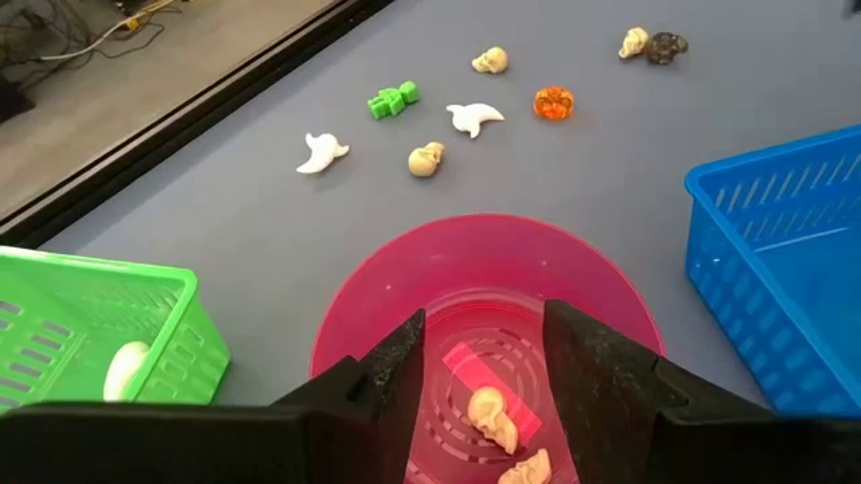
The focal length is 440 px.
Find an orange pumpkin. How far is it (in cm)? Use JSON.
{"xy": [554, 98], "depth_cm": 26.8}
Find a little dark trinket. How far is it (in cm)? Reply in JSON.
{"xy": [667, 45], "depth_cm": 27.9}
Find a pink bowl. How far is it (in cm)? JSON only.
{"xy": [474, 268], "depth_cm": 19.3}
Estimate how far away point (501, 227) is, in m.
0.18
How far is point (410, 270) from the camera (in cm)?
18.7
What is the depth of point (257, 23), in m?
2.11
